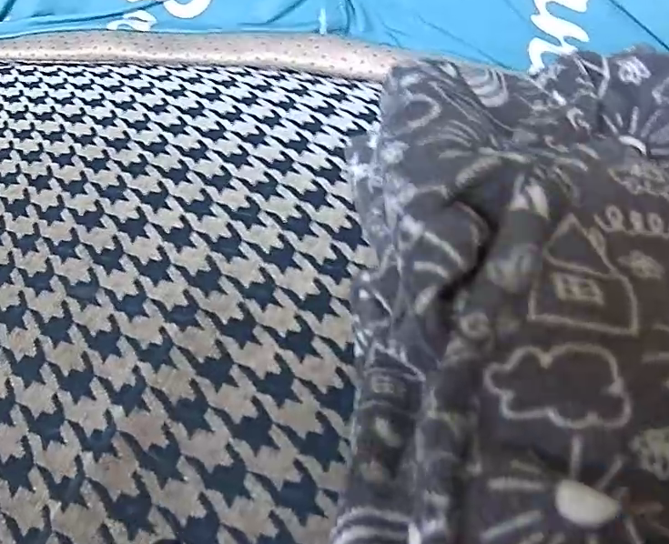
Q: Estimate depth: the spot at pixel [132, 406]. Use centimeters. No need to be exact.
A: 23
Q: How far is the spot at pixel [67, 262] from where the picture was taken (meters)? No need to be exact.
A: 0.29
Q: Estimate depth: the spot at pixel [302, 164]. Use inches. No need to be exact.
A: 14
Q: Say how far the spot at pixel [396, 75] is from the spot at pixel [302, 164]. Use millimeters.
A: 72
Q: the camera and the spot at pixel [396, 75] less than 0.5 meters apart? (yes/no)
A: yes
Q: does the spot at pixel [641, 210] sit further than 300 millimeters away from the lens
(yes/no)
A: no
